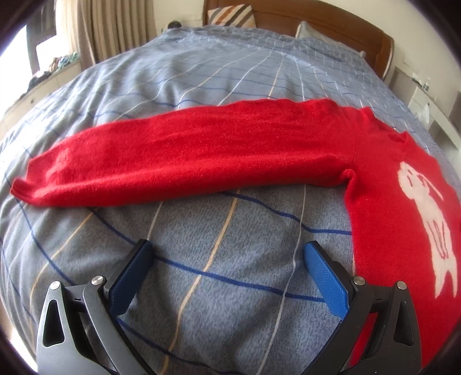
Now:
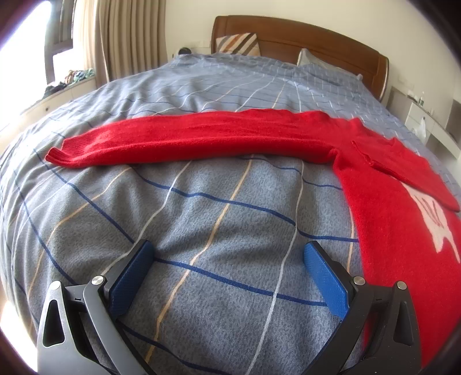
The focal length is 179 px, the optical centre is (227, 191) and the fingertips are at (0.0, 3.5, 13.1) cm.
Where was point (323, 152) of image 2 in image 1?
[334, 173]
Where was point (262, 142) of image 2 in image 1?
[253, 166]
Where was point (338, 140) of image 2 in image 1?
[350, 142]
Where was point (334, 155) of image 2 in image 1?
[347, 179]
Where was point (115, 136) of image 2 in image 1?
[73, 160]
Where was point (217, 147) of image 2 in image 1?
[189, 182]
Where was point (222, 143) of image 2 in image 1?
[196, 174]
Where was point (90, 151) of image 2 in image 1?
[49, 183]
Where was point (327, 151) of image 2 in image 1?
[339, 171]
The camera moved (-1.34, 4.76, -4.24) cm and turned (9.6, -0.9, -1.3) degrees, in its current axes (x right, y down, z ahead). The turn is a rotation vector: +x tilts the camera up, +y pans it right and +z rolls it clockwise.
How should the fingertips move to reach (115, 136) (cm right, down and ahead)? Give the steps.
Match in image 1: (73, 160)
Lens distortion: noticeable, but triangulation still works here
Corrected for the turn = (73, 160) rotated by (-9.6, 0.9, 1.3) degrees = (81, 187)
Disparity in y = 187 - 136 = 51 px
Pixels from centre = 187 - 191 = -4 px
Depth = (focal length × move down - pixels from centre × move ahead) / disparity = (179 × 4.76 - (-4) × (-4.24)) / 51 = (852.04 - 16.96) / 51 = 835.08 / 51 = 16.4 cm
Right of the camera ≈ -12.5 cm
Down from the camera ≈ -6.1 cm
Offset = (right, down, depth) - fingertips = (-12.5, -6.1, 16.4) - (0.0, 3.5, 13.1) = (-12.5, -9.6, 3.3) cm
Between the fingers? no
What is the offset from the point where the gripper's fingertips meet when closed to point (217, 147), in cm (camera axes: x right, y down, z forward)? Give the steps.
Match in image 1: (189, 182)
Lens distortion: small
Corrected for the turn = (189, 182) rotated by (-9.6, 0.9, 1.3) degrees = (192, 211)
Disparity in y = 211 - 147 = 64 px
Pixels from centre = 211 - 191 = 20 px
Depth = (focal length × move down - pixels from centre × move ahead) / disparity = (179 × 4.76 - 20 × (-4.24)) / 64 = (852.04 - (-84.8)) / 64 = 936.84 / 64 = 14.6 cm
Right of the camera = (x - centre x) × depth / focal length = (217 - 227) × 14.6 / 179 = -0.8 cm
Down from the camera = (y - centre y) × depth / focal length = (147 - 191) × 14.6 / 179 = -3.6 cm
Offset = (right, down, depth) - fingertips = (-0.8, -3.6, 14.6) - (0.0, 3.5, 13.1) = (-0.8, -7.1, 1.5) cm
Between the fingers? no
